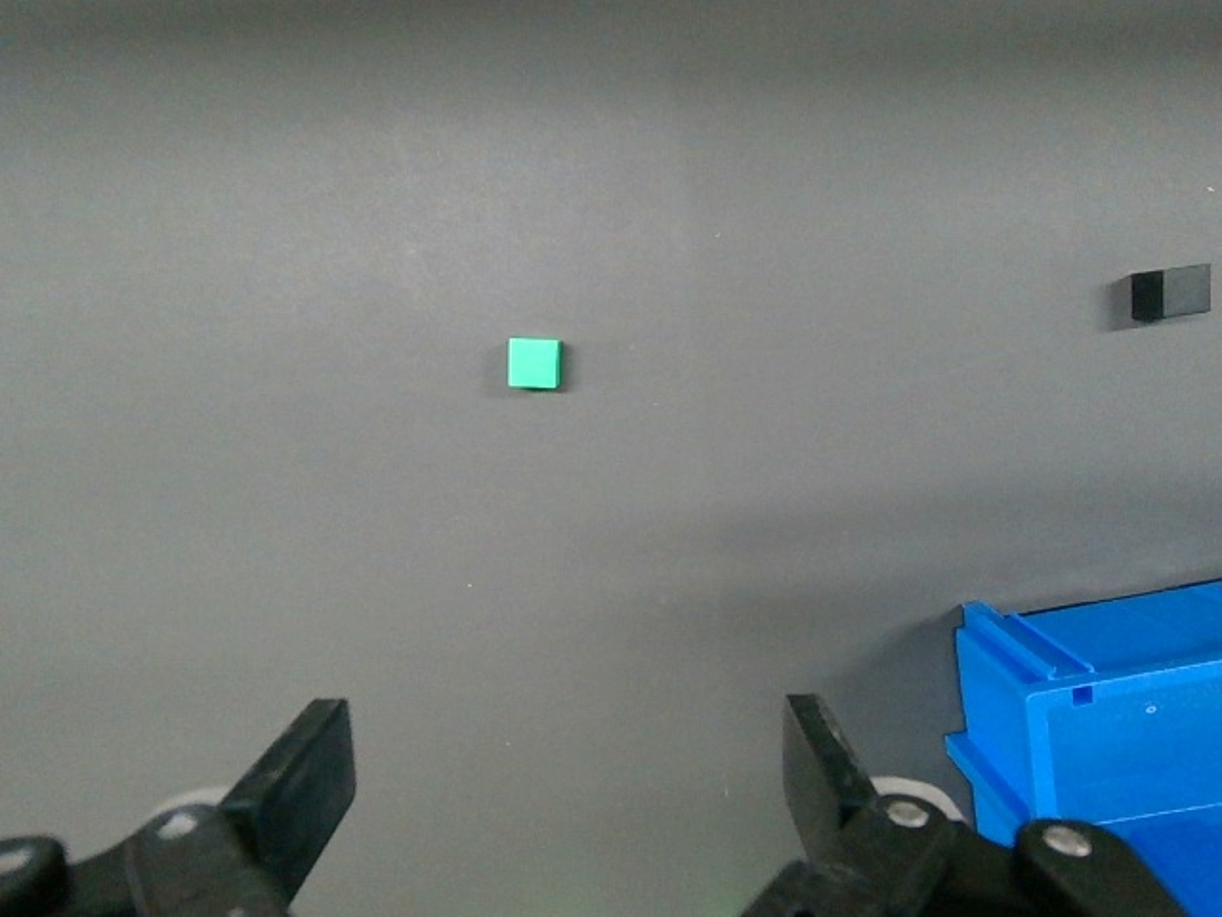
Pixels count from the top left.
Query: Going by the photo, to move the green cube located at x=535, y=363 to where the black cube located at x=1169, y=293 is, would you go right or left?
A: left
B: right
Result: B
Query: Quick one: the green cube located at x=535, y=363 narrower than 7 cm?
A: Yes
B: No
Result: A
